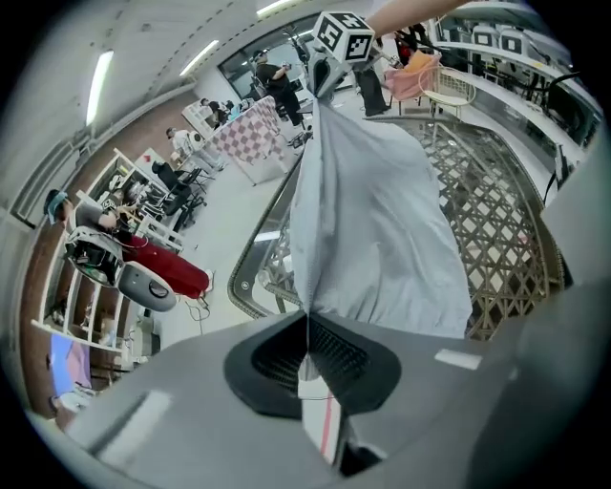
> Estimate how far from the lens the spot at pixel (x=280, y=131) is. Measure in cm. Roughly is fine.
Roughly 145 cm
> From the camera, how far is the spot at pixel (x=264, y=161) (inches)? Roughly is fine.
Roughly 61 in
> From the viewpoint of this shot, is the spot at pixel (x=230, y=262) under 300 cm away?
Yes
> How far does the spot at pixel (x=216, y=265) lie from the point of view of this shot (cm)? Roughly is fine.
Roughly 142 cm
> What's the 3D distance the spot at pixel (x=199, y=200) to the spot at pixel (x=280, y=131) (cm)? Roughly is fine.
Roughly 220 cm
